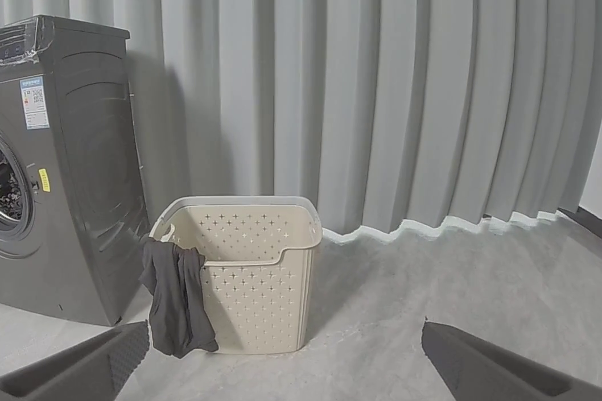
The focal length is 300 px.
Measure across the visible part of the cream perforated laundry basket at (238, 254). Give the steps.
Real size ≈ 42.6 cm
Opposite edges: (238, 197), (238, 354)
Size in the image = 354 - 197 = 157 px
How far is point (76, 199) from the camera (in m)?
0.623
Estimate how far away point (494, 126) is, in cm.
110.3
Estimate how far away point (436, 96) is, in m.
1.091
